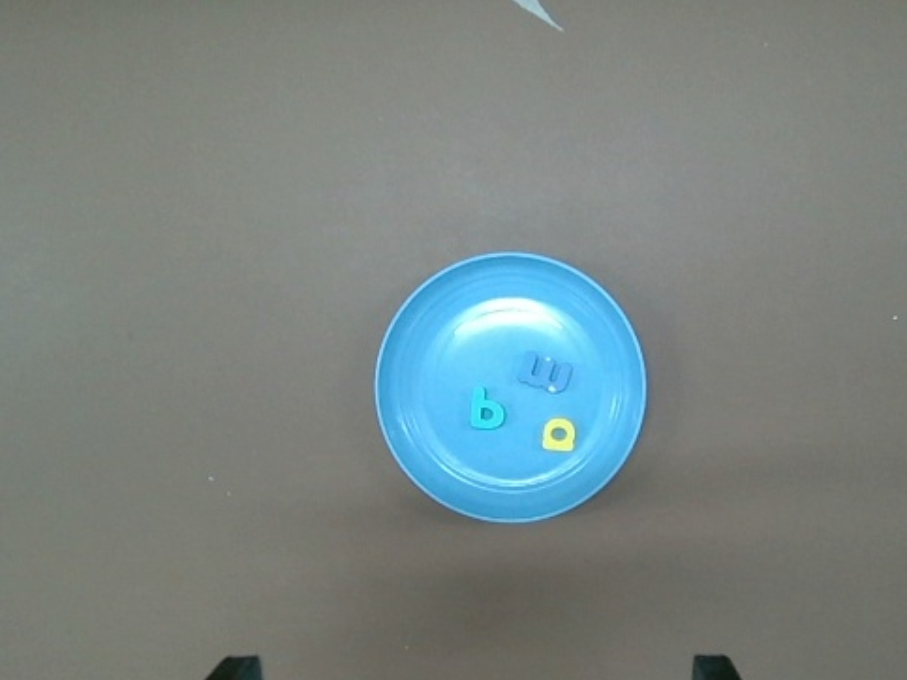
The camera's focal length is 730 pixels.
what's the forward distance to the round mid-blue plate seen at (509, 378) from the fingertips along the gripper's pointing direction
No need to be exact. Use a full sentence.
Moving straight along its axis, the tool tip reaches the level of the round mid-blue plate seen at (509, 378) after 0.39 m.
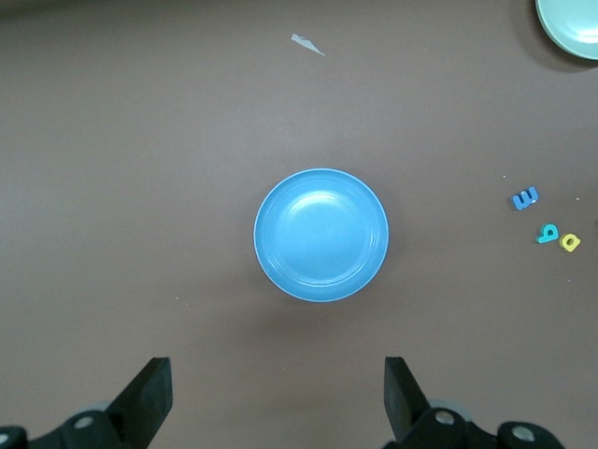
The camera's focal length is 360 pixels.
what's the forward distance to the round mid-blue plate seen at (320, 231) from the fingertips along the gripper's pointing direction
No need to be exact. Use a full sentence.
Moving straight along its axis, the tool tip reaches the level of the round mid-blue plate seen at (320, 231) after 0.39 m.
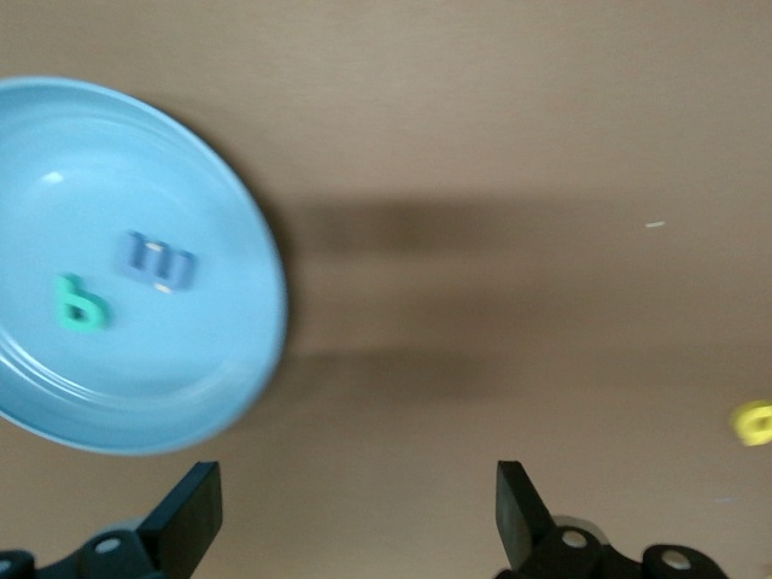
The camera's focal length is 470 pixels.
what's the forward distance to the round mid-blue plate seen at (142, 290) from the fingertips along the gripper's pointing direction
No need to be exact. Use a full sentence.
Moving straight along its axis, the tool tip reaches the level of the round mid-blue plate seen at (142, 290) after 0.10 m.
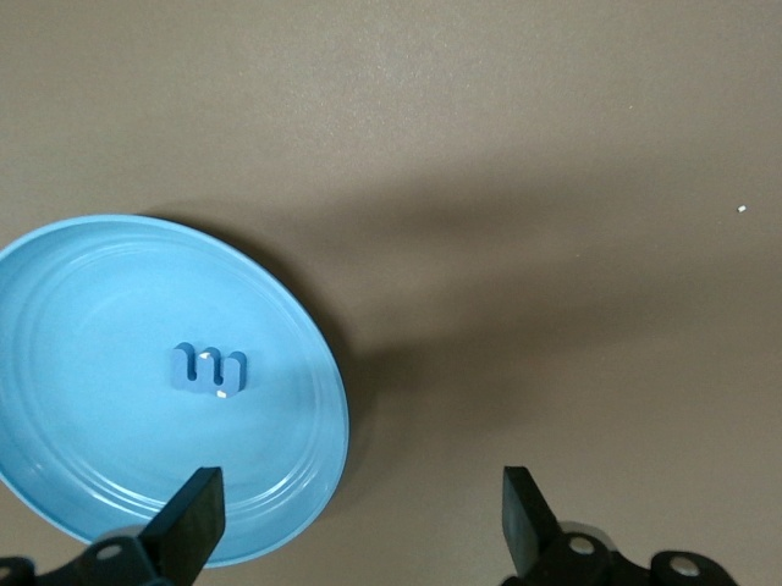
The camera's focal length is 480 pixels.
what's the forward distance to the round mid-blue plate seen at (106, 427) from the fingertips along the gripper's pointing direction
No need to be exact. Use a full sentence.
Moving straight along its axis, the tool tip reaches the level of the round mid-blue plate seen at (106, 427) after 0.09 m.
